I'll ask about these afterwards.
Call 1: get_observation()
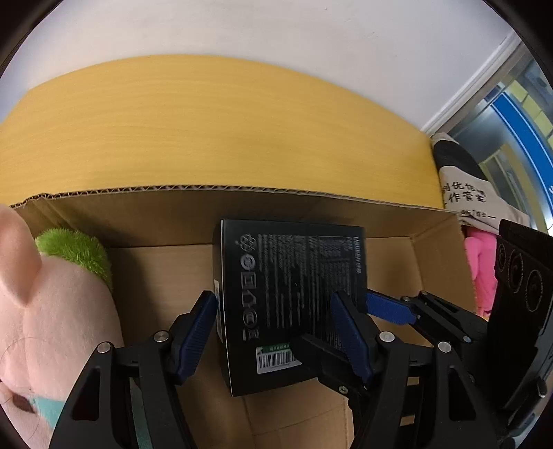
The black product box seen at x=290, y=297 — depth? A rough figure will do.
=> 11 centimeters.
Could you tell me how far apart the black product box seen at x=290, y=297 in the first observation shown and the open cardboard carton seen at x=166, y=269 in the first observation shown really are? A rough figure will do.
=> 9 centimeters.
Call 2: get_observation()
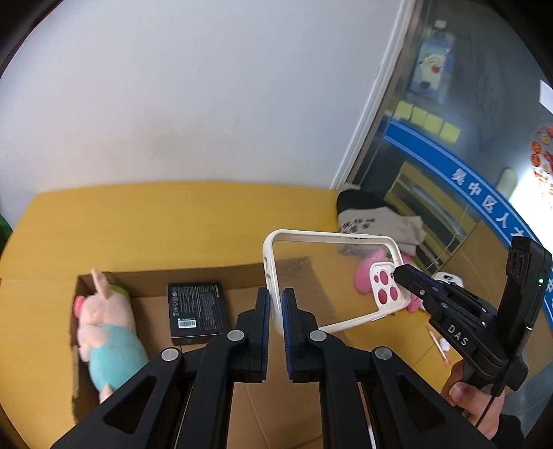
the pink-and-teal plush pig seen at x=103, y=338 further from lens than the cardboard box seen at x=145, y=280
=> No.
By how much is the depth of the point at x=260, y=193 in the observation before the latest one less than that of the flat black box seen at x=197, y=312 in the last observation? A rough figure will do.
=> 21 centimeters.
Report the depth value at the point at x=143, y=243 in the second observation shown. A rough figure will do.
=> 44 centimeters.
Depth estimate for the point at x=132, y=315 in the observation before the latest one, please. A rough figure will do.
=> 12 centimeters.
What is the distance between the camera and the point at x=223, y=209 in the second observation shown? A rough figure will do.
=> 63 centimeters.
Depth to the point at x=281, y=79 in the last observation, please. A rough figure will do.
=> 55 centimeters.
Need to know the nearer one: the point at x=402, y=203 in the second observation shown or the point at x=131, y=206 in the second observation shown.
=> The point at x=131, y=206 in the second observation shown.
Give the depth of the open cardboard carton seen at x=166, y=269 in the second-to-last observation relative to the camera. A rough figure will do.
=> 14 centimeters.
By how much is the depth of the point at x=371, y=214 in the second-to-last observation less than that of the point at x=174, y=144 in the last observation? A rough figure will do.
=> 43 centimeters.
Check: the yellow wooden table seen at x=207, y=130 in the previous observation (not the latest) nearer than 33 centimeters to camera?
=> Yes.
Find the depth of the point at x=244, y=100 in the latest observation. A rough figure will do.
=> 57 centimeters.
